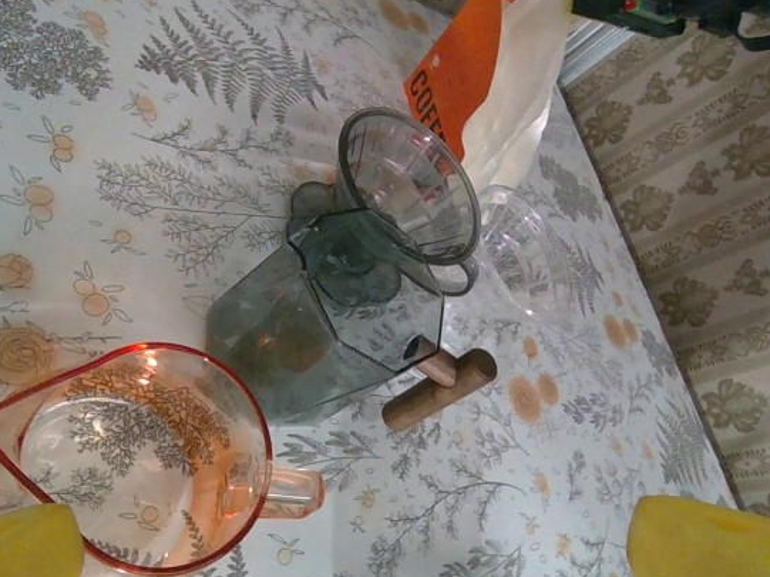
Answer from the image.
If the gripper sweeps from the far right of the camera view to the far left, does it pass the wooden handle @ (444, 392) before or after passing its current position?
before
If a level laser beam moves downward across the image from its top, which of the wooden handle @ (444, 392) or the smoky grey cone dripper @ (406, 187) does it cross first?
the smoky grey cone dripper
